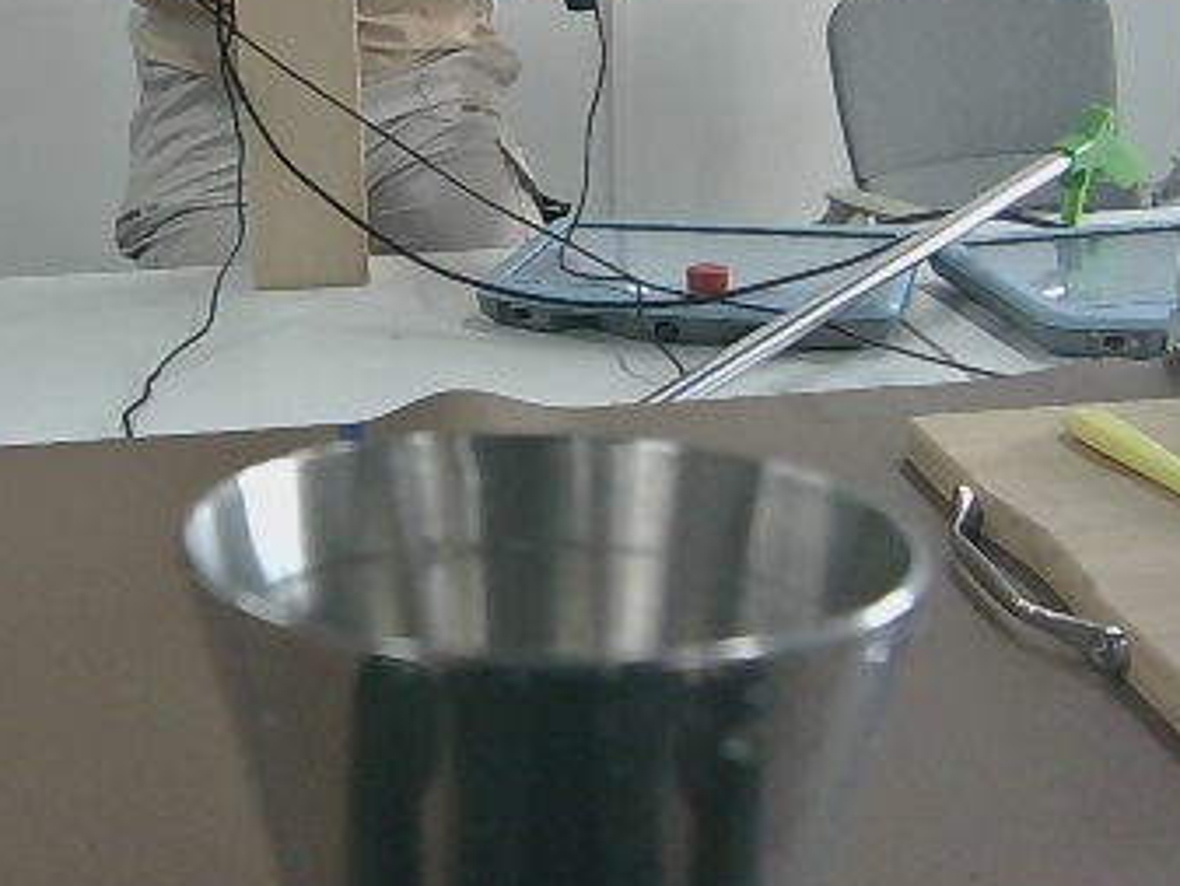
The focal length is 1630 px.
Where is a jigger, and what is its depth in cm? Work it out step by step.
Location: (456, 796)
Edge pixels: (243, 737), (866, 737)
Apparent size = 866 - 243 = 623 px
True size ≈ 8.5 cm
Distance from the camera = focal length * true size / apparent size = 1630 * 8.5 / 623 = 22.2 cm
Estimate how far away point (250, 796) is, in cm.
43.1
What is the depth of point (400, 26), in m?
1.675
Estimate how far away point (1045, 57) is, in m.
2.254
